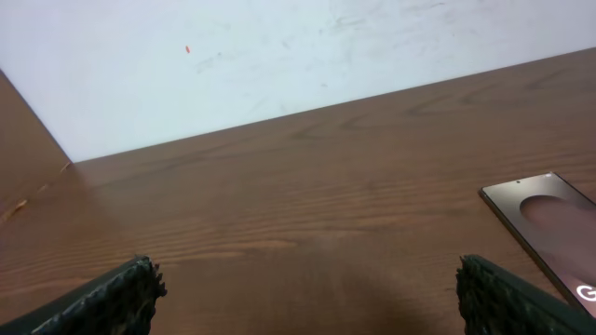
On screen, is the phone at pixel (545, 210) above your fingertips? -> yep
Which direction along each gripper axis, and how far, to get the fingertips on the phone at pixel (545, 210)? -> 9.0 in to the right, 3.4 in down, 6.4 in forward
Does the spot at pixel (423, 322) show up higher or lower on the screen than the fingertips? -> lower
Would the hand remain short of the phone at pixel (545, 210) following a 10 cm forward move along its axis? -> yep
